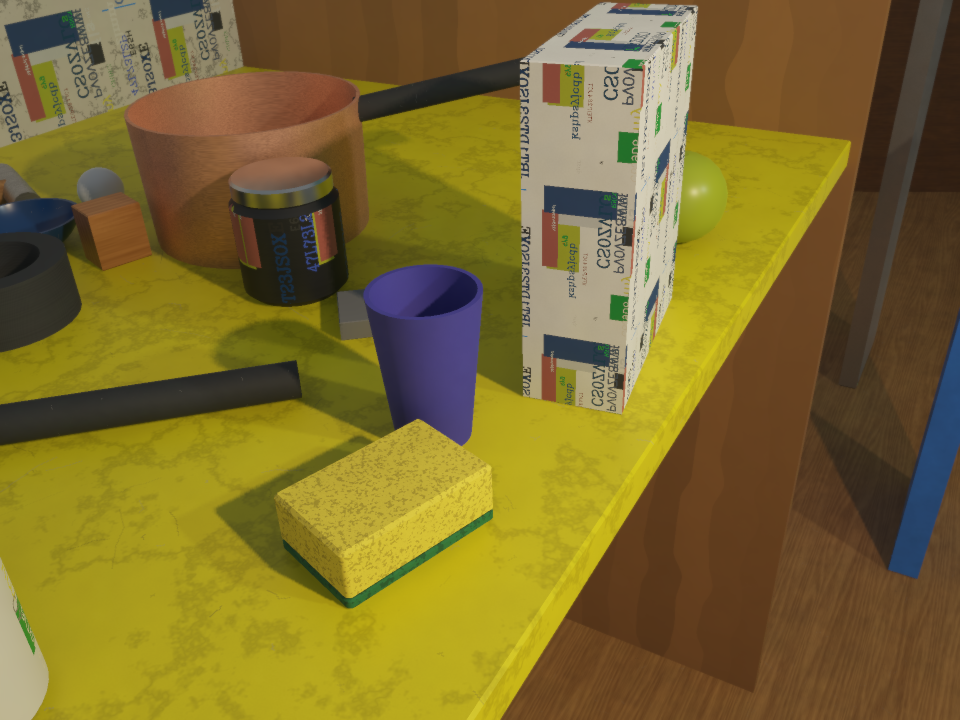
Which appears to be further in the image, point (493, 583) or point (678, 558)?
point (678, 558)

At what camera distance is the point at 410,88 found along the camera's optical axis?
0.765 metres

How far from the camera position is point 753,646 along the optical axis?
1409 mm

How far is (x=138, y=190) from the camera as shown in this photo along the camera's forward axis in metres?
0.921

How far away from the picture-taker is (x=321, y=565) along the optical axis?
430 mm

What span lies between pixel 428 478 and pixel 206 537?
0.412 ft

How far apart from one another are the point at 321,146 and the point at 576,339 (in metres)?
0.313

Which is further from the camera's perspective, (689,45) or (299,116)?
(299,116)

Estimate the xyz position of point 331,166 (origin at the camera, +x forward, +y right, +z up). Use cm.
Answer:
(74.4, -12.4, 16.2)

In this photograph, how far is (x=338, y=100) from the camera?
83.9cm

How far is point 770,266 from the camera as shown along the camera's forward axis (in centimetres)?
72.8

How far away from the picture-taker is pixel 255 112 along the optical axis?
87.4 cm

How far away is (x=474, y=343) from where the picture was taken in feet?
1.633

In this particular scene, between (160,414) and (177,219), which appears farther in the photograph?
(177,219)

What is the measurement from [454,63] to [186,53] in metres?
0.395

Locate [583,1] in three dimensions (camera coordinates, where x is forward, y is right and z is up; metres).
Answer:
(1.053, 0.122, 0.424)

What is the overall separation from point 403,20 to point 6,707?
102.3 cm
